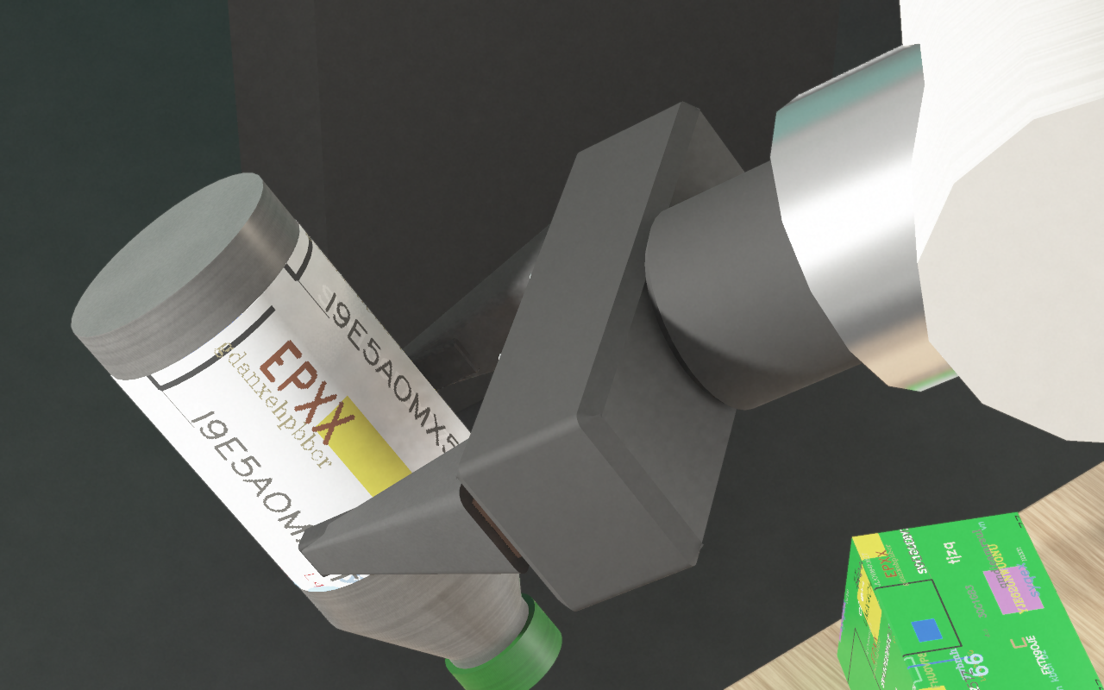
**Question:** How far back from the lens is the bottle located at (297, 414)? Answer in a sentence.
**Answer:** Along the camera's viewing axis, the bottle located at (297, 414) is 0.66 meters out.

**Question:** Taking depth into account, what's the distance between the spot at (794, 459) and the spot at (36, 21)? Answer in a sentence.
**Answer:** As the crow flies, the spot at (794, 459) to the spot at (36, 21) is 1.07 meters.

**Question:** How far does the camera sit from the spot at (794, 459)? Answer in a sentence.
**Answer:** The distance between the camera and the spot at (794, 459) comes out to 2.49 meters.

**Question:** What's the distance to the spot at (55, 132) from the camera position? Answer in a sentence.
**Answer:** The scene depth at the spot at (55, 132) is 2.85 meters.

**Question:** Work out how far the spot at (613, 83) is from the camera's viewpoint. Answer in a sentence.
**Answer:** In this image, the depth of the spot at (613, 83) is roughly 2.40 meters.

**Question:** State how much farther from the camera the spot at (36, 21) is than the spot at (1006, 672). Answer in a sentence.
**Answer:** The range offset of the spot at (36, 21) beyond the spot at (1006, 672) is 2.01 meters.

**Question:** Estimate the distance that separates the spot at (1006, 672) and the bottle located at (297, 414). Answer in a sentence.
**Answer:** The spot at (1006, 672) and the bottle located at (297, 414) are 0.42 meters apart.

